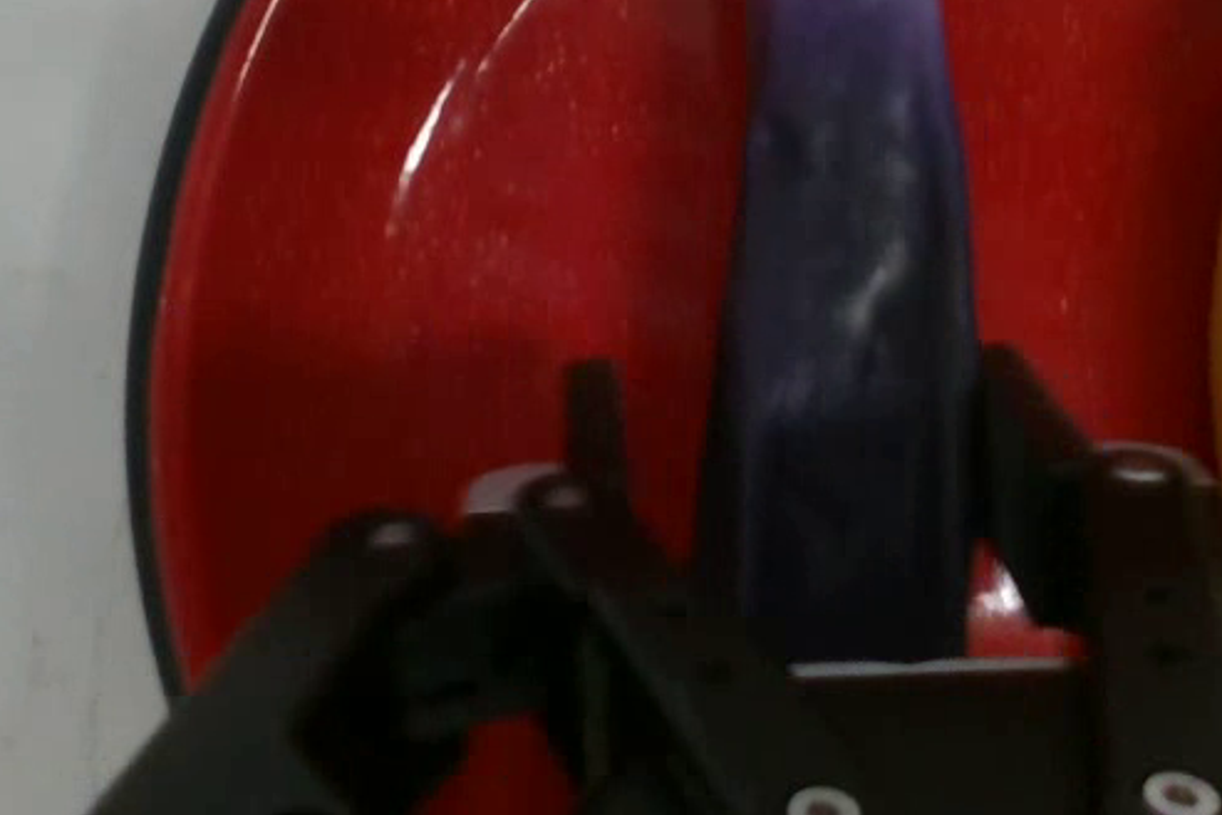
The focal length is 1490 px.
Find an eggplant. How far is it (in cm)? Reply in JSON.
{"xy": [831, 518], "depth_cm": 18.1}
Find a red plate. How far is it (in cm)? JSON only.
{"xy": [444, 179], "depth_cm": 20.7}
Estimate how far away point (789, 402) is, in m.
0.184
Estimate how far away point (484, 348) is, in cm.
20.7
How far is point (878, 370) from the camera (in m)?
0.182
